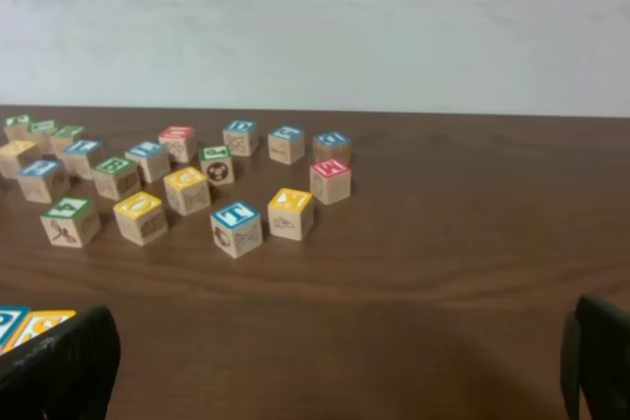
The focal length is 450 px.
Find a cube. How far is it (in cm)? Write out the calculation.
Position in the image: (235, 220)
Edges: (226, 207), (248, 250)
Apparent span = sqrt((248 - 226)^2 + (250 - 207)^2) = 48 px
Real span: about 3.9 cm
Distance = focal length * real span / apparent span = 450 * 3.9 / 48 = 36.6 cm
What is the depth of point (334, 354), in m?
0.282
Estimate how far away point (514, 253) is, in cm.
36.3
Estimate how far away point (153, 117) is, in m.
0.603
